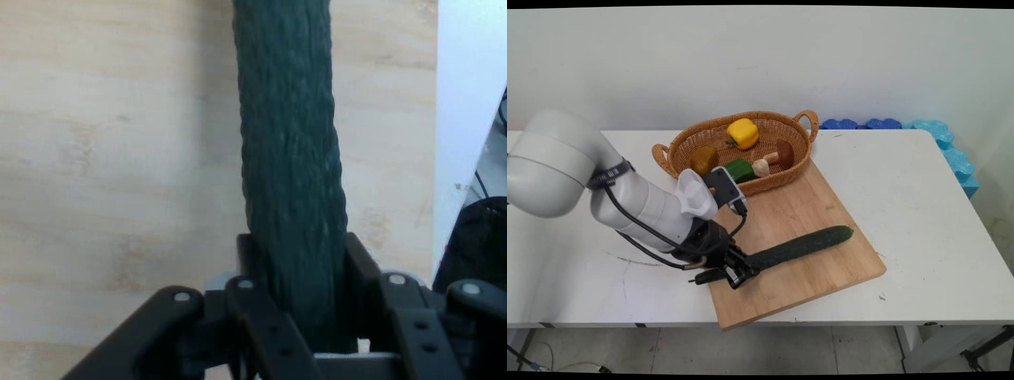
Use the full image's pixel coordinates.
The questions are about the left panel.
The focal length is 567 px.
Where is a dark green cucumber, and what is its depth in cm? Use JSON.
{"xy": [285, 145], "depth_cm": 17.1}
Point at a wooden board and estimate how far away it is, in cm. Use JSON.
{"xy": [65, 162], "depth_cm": 25.4}
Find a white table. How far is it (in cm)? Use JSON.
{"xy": [468, 68], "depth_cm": 28.8}
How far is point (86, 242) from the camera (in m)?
0.246
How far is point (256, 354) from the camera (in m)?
0.112
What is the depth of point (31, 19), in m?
0.268
